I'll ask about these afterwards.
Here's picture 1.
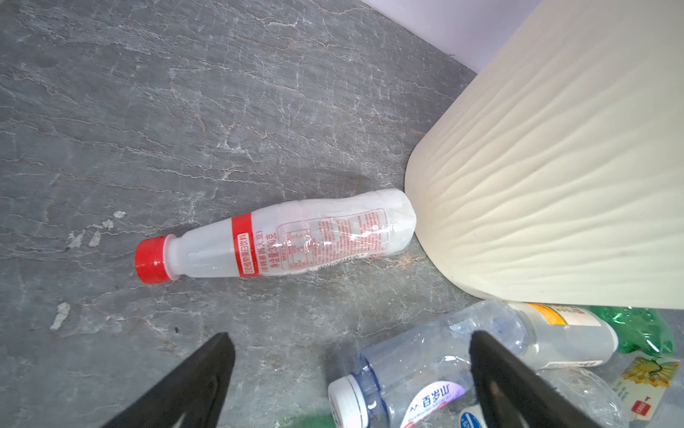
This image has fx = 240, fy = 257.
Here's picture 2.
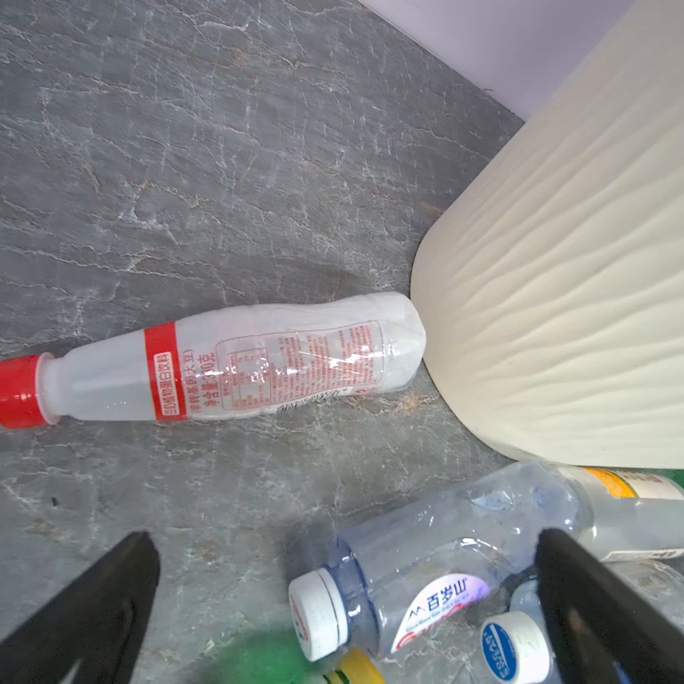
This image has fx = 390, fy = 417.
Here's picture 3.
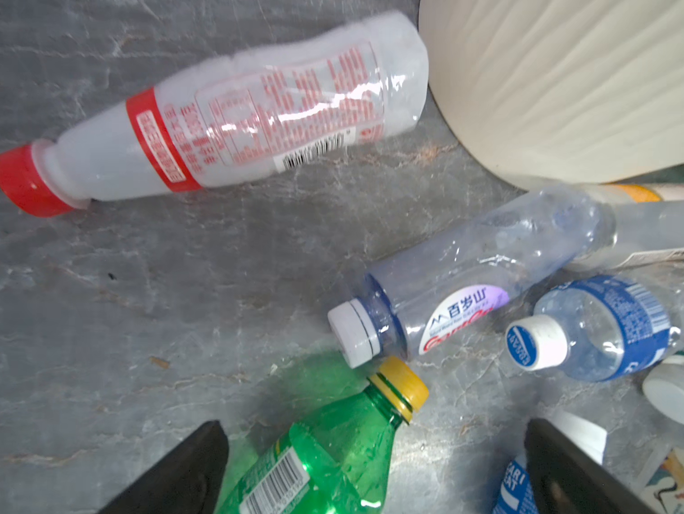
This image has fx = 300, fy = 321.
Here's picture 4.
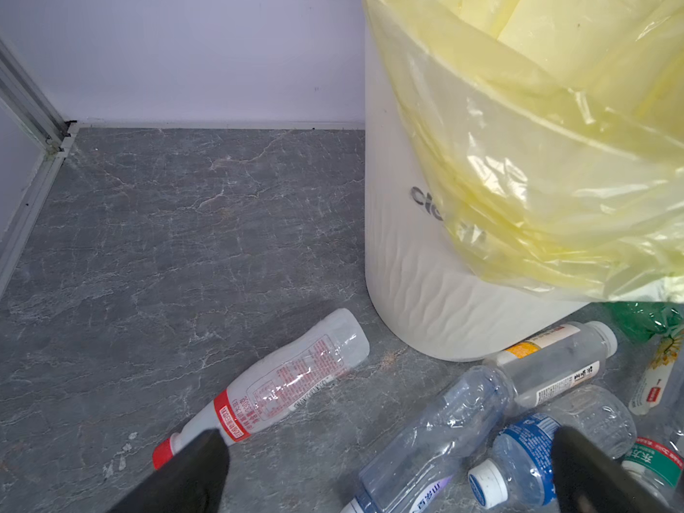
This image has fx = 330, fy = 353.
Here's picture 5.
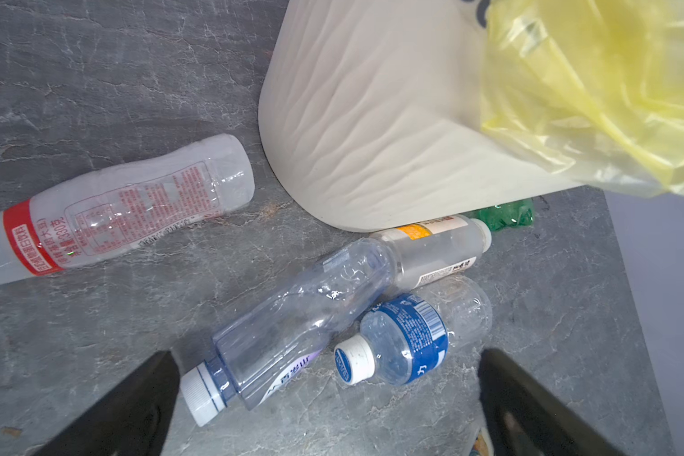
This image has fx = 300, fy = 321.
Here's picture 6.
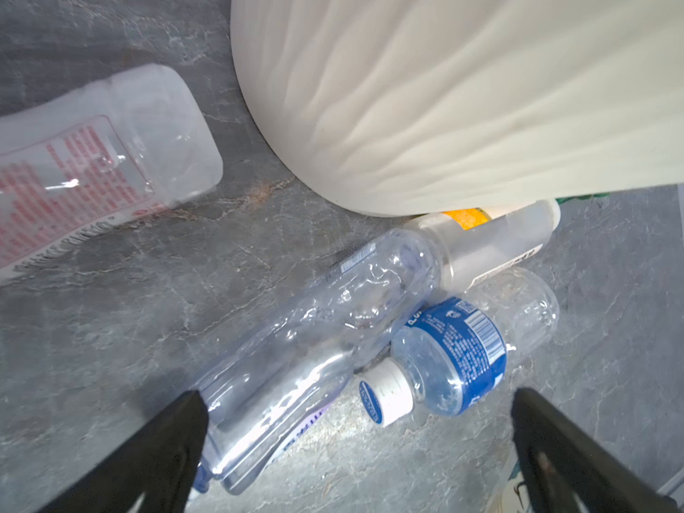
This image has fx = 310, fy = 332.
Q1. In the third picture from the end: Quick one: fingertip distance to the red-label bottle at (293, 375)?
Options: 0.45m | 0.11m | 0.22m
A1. 0.22m

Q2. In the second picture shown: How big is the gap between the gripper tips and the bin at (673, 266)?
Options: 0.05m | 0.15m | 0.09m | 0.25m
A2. 0.15m

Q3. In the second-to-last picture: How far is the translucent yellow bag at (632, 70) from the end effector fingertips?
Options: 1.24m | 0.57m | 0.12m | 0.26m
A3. 0.12m

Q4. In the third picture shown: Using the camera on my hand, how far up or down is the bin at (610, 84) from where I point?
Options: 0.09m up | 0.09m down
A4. 0.09m up

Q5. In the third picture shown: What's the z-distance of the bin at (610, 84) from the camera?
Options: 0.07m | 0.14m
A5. 0.14m

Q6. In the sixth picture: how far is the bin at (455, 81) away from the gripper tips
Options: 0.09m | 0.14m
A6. 0.09m

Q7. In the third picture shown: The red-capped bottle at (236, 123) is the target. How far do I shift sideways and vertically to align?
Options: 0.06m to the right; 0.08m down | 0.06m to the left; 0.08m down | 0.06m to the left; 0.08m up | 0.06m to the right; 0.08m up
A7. 0.06m to the left; 0.08m up

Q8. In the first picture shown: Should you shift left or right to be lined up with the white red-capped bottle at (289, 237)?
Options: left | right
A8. left

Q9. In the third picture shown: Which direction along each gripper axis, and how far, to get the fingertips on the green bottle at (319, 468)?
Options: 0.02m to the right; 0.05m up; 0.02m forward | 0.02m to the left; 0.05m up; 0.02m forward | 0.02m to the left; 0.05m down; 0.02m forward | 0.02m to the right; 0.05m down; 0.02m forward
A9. 0.02m to the left; 0.05m down; 0.02m forward

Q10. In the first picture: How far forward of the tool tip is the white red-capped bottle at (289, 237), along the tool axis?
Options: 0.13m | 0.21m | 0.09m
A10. 0.09m

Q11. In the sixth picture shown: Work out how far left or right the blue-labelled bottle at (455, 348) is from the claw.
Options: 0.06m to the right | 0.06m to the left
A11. 0.06m to the right

